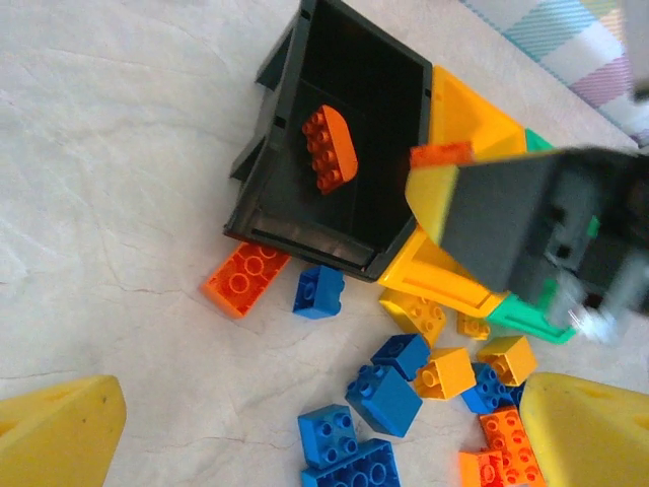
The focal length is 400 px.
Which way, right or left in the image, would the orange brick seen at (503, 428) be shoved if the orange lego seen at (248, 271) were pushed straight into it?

Right.

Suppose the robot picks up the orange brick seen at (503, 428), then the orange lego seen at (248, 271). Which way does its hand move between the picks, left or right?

Left.

